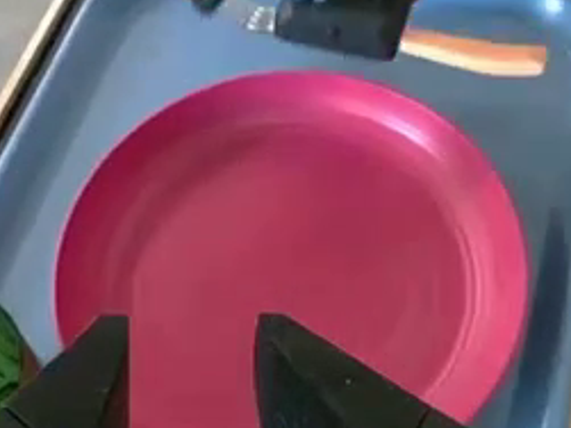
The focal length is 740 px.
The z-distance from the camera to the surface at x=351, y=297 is 0.421 m.
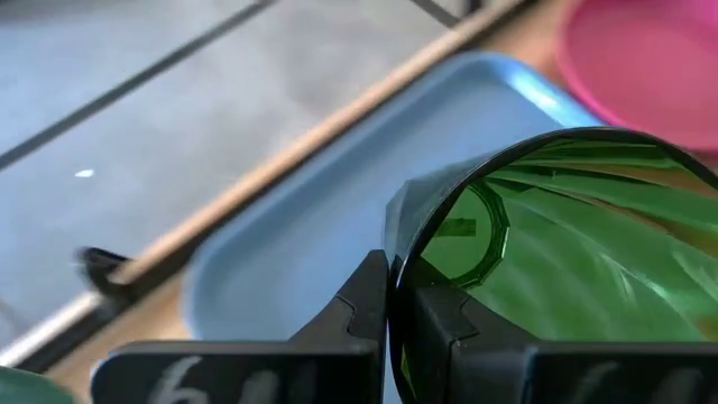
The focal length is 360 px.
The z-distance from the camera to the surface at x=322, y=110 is 1.459 m.
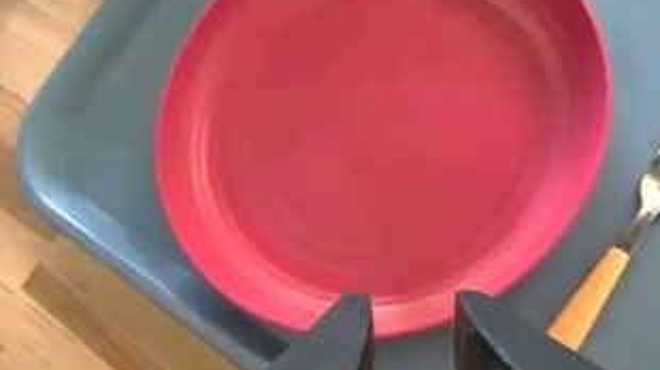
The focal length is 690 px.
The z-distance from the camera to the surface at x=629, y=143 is 0.356 m.
